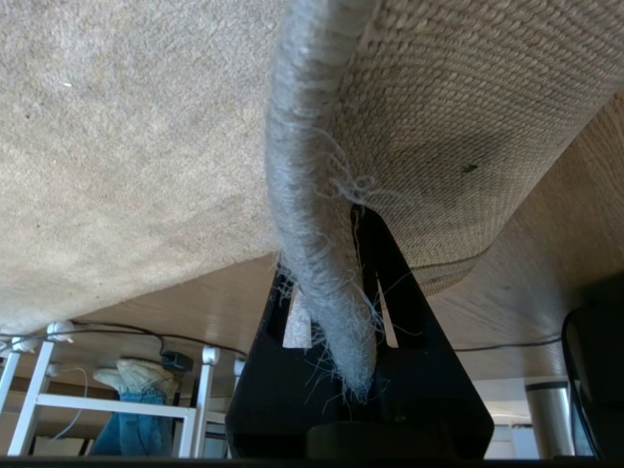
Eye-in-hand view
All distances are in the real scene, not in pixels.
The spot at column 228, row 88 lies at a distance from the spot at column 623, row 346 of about 20.8 in.
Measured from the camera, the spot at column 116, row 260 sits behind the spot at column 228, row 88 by 11.1 in.
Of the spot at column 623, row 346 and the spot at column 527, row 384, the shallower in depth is the spot at column 623, row 346.
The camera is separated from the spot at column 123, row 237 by 19.7 in.
